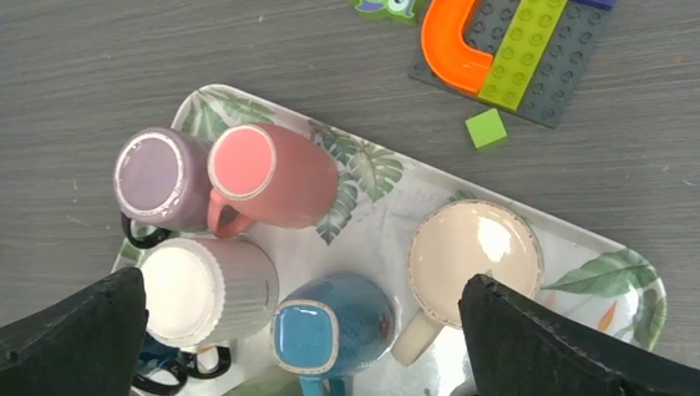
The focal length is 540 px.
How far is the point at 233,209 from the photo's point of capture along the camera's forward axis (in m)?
0.44

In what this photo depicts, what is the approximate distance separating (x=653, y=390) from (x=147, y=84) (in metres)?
0.57

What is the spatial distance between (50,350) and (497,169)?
0.40 metres

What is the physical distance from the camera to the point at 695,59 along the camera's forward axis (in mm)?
414

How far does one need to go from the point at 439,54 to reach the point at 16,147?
0.49 m

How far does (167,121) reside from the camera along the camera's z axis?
0.55 meters

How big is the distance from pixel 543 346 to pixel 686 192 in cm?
37.3

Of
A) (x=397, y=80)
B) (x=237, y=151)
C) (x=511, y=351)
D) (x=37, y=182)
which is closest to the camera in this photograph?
(x=511, y=351)

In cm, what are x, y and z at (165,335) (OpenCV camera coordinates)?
(-14.3, 10.6, 40.2)

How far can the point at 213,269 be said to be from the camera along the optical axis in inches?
15.69

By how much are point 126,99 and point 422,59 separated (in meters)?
0.32

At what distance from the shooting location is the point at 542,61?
43.4cm

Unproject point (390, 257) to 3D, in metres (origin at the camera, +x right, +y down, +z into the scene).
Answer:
(0.033, 0.050, 0.456)

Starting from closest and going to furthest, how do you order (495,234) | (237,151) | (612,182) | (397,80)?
(495,234) → (237,151) → (612,182) → (397,80)

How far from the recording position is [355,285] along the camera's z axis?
1.355ft

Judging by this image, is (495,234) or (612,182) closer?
(495,234)

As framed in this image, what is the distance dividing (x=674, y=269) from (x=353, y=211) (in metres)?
0.24

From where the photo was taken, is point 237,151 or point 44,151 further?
point 44,151

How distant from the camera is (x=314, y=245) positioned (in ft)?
1.56

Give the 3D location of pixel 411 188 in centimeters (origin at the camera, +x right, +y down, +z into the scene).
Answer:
(5.1, -0.7, 45.9)

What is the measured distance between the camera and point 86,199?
0.57 meters

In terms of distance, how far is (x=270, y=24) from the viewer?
52.2cm

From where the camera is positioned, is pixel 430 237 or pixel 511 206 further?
pixel 511 206
